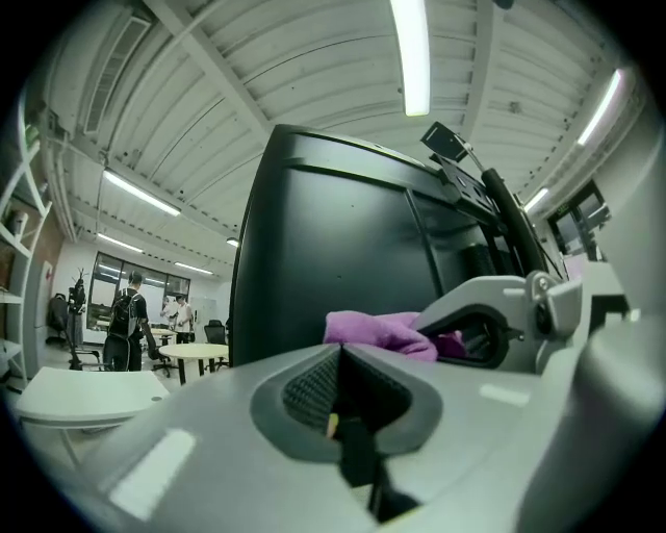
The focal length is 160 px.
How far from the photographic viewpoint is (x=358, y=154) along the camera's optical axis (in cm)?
30.0

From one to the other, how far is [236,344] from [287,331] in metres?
0.058

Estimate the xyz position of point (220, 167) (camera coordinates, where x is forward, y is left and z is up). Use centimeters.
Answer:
(145.8, 140.6, 119.6)

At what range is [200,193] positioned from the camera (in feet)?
5.730

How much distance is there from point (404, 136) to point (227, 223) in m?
3.084

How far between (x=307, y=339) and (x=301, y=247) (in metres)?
0.105

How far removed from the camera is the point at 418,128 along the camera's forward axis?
1.204 m

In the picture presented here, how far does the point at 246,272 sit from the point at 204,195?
267.8 centimetres

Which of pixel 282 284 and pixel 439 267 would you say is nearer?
pixel 282 284

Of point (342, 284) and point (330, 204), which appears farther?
point (330, 204)

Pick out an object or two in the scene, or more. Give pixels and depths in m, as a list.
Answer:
- cloth (380, 330): 0.125 m

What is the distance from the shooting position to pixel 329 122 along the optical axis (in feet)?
3.899

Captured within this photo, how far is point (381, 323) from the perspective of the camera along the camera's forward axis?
12.9cm

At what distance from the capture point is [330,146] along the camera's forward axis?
284 millimetres

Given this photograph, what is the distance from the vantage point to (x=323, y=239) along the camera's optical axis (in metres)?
0.197

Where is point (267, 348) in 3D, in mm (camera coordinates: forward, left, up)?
(139, 68, -83)

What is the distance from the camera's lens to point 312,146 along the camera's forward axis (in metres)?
0.269

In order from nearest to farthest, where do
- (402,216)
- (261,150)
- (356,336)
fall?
(356,336), (402,216), (261,150)
